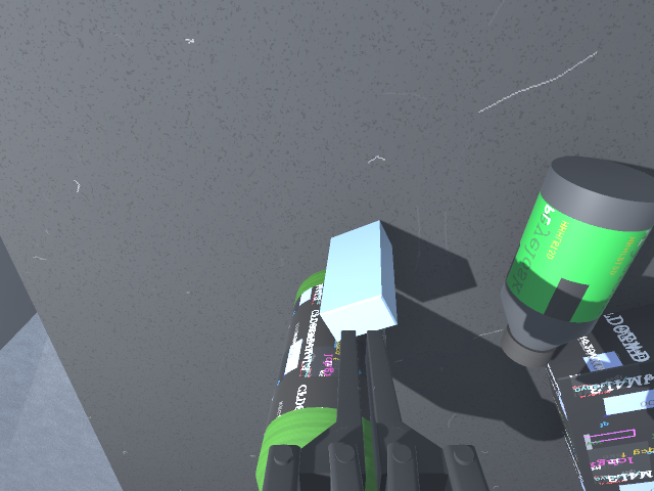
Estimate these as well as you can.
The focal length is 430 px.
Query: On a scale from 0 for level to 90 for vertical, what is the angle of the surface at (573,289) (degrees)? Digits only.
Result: 14
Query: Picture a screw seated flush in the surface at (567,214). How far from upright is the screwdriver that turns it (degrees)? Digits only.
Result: 51
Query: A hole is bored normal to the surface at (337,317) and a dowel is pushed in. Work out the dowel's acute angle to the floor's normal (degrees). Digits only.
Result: 0
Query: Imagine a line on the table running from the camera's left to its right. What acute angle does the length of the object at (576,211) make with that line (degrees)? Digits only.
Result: 85
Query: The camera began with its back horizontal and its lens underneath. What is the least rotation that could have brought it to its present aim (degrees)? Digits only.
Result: 33
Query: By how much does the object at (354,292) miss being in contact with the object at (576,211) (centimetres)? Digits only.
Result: 6.6
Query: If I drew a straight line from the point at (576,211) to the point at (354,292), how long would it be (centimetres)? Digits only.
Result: 11.0
